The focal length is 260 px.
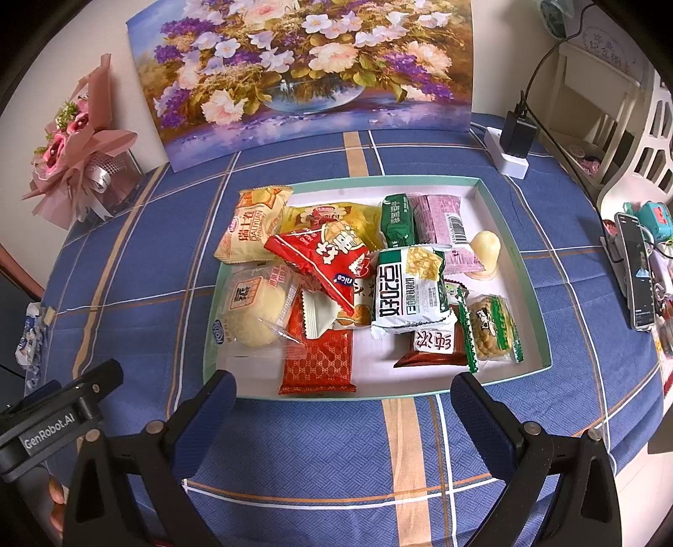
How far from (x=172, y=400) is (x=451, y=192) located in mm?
393

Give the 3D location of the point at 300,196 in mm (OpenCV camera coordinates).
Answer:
(-48, -118, 290)

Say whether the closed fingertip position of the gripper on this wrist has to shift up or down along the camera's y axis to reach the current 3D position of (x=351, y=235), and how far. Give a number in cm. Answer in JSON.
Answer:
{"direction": "up", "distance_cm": 7.7}

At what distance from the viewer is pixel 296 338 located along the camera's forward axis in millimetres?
202

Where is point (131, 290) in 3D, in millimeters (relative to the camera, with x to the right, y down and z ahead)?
(-296, -7, 278)

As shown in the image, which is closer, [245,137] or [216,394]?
[216,394]

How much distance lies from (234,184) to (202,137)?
15.5 cm

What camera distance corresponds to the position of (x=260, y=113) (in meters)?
0.349

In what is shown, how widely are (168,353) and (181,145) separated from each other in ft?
1.310

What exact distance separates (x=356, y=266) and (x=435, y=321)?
67 millimetres

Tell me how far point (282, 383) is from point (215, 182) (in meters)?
0.344

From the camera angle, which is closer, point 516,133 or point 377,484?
point 377,484

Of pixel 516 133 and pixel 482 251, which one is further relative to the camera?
pixel 516 133

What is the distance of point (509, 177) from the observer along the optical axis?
30.5 centimetres

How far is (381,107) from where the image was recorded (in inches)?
13.78

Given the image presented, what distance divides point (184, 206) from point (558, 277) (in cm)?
53.7

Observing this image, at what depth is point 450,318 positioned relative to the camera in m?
0.169

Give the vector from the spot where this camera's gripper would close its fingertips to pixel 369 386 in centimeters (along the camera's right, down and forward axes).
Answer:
(2.2, 3.6, 6.8)

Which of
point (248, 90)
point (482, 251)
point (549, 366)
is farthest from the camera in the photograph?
point (248, 90)

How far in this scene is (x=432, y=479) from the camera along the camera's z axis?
156 millimetres

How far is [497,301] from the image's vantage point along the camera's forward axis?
7.32 inches

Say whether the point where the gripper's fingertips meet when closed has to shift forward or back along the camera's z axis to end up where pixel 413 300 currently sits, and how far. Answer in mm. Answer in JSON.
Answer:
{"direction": "forward", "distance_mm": 46}

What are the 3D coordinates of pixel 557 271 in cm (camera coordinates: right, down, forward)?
(25.6, -2.9, 22.5)

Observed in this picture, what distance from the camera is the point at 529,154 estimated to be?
0.338m

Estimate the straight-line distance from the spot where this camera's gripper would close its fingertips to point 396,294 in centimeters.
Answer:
7.6

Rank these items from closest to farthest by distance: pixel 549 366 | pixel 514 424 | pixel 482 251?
pixel 514 424
pixel 549 366
pixel 482 251

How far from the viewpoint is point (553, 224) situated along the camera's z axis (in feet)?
0.847
